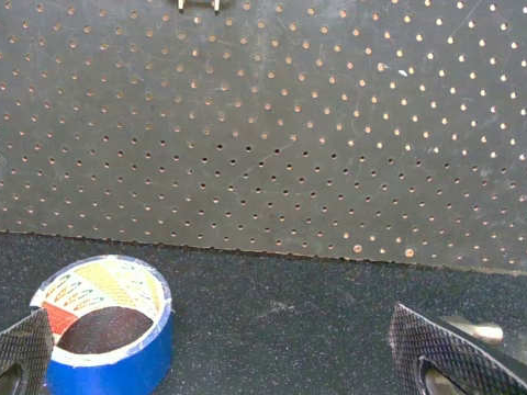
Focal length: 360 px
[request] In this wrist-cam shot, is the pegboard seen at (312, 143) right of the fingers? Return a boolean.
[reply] True
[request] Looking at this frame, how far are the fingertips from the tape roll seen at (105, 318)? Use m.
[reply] About 0.210 meters
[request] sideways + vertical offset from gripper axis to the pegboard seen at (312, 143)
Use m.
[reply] Right by 0.076 meters and down by 0.031 meters
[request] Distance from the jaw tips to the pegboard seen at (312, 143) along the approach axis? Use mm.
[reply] About 230 millimeters
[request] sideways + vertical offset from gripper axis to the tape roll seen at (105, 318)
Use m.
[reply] Left by 0.092 meters and down by 0.139 meters
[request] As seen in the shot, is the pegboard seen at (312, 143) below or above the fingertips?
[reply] Above
